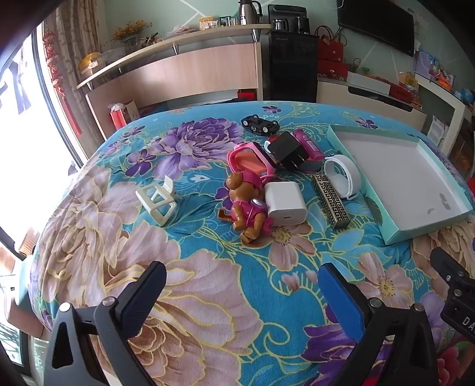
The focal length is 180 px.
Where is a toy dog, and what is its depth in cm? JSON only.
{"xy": [248, 216], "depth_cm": 17.8}
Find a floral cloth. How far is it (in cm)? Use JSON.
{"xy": [238, 314], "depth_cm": 13.8}
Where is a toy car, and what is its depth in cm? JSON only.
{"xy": [253, 123], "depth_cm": 30.7}
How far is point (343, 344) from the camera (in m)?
0.107
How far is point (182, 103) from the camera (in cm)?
148.7
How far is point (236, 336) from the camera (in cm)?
12.6
